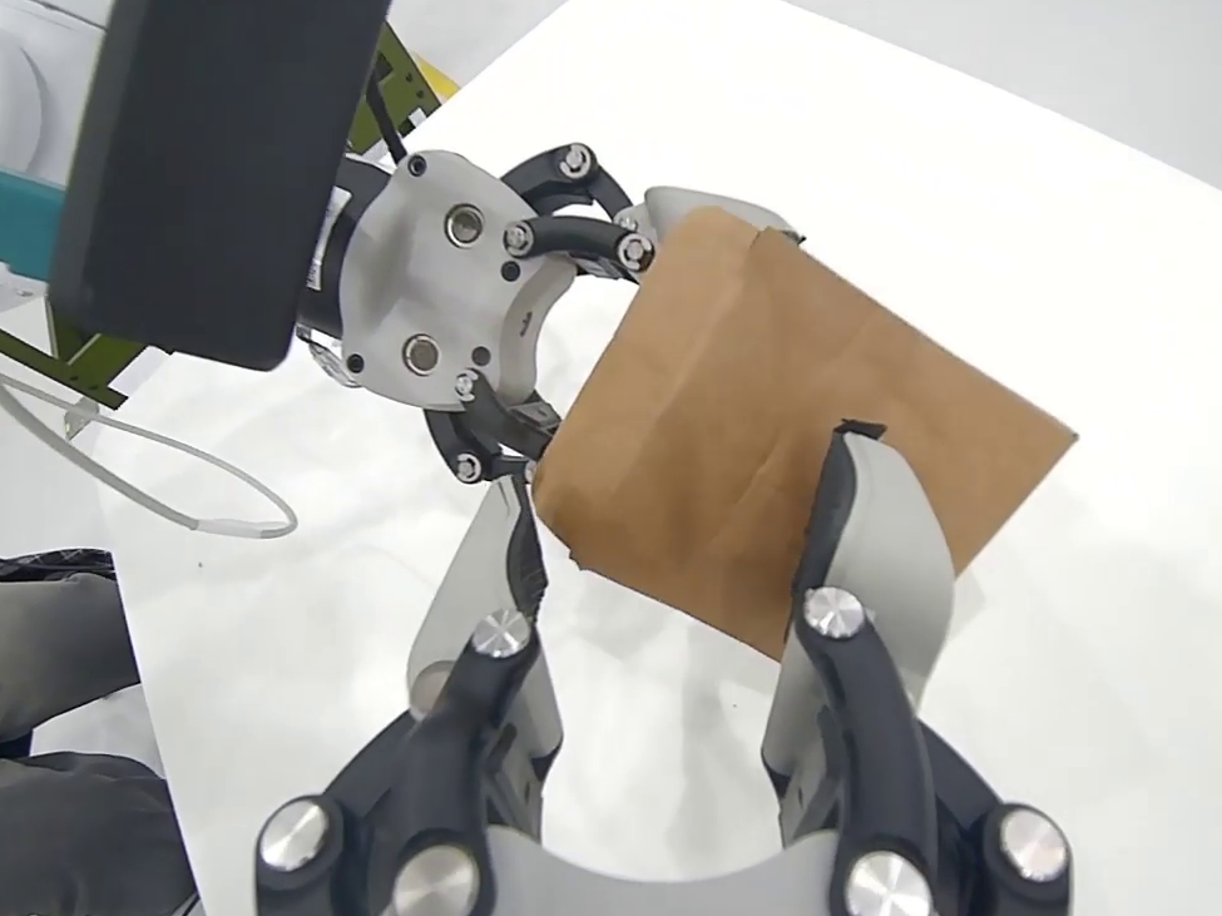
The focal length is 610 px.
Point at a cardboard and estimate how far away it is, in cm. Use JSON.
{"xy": [676, 480], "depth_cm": 14.7}
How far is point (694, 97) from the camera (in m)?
0.37
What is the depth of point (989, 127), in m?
0.30
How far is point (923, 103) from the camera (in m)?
0.32
